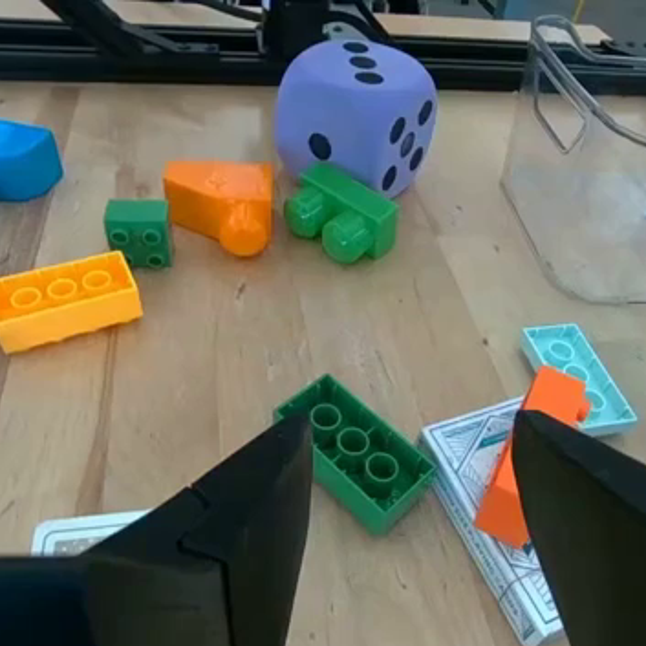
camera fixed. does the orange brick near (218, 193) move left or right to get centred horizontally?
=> Right.
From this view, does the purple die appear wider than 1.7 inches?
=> Yep.
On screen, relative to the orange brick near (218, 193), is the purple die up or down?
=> Up.
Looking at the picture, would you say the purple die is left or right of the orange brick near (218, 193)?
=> Right.
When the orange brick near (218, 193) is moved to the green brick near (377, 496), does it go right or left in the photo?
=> Right.
